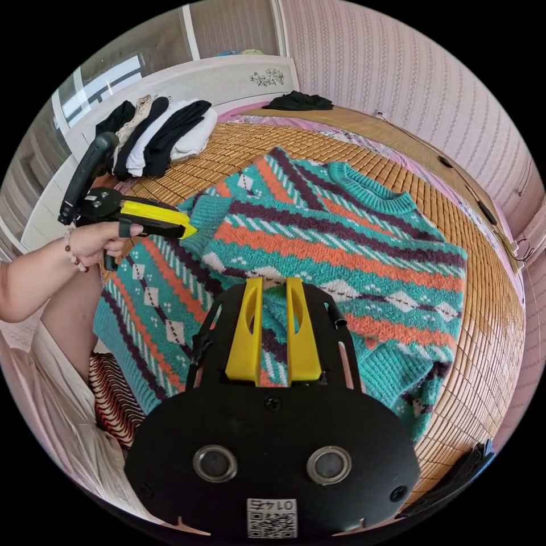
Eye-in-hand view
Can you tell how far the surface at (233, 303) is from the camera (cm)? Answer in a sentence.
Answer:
The surface at (233, 303) sits 9.3 centimeters from the camera.
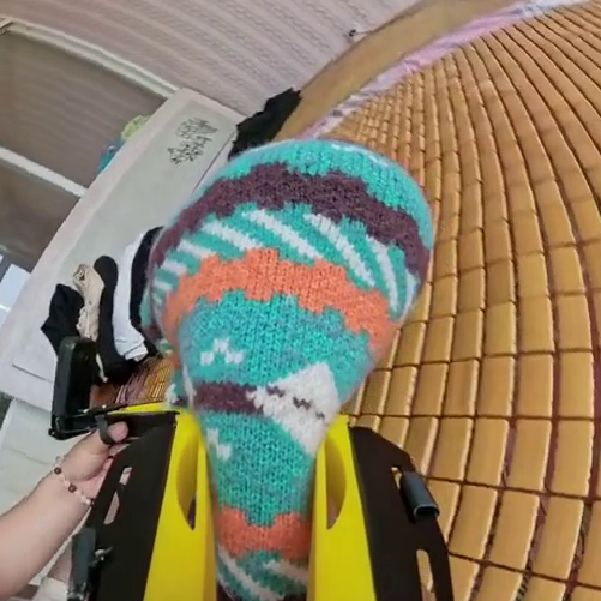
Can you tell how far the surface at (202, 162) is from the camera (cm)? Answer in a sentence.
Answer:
The surface at (202, 162) sits 170.6 centimeters from the camera.
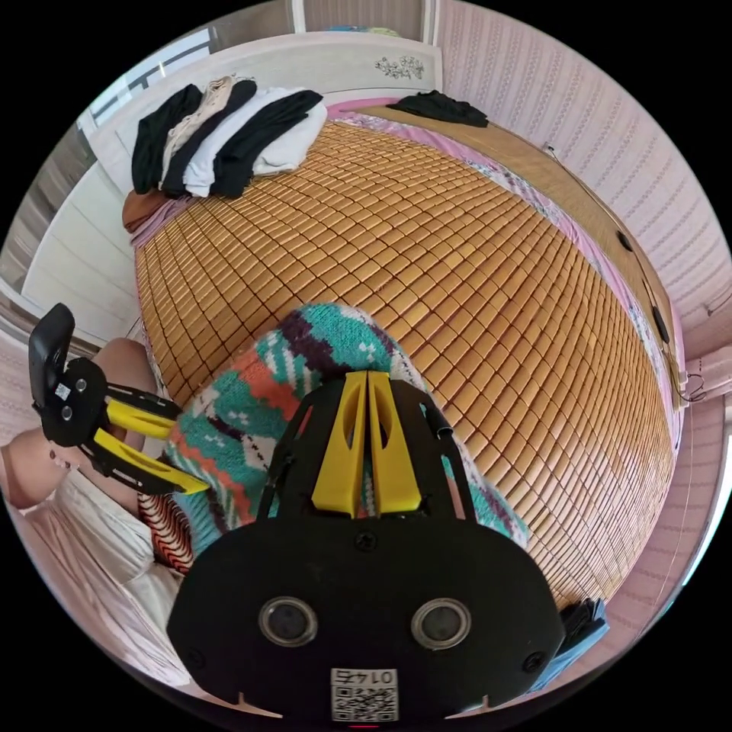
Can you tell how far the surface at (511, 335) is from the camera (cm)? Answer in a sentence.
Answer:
The surface at (511, 335) sits 26.7 centimeters from the camera.
